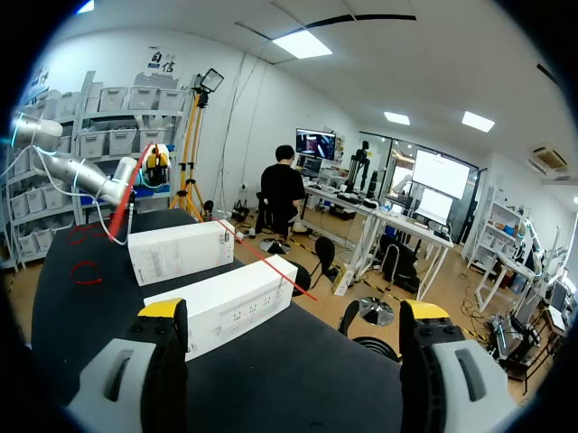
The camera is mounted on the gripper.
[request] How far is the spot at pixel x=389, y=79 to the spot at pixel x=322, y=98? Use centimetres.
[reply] 192.5 cm
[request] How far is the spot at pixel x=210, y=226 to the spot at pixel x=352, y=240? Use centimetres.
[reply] 280.1 cm
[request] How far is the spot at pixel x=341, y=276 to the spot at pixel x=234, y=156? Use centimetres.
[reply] 226.3 cm
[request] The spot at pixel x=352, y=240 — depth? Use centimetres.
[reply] 297.9 cm
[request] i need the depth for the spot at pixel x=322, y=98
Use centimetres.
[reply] 367.3 cm
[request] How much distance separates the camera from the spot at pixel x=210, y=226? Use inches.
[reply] 17.7 in
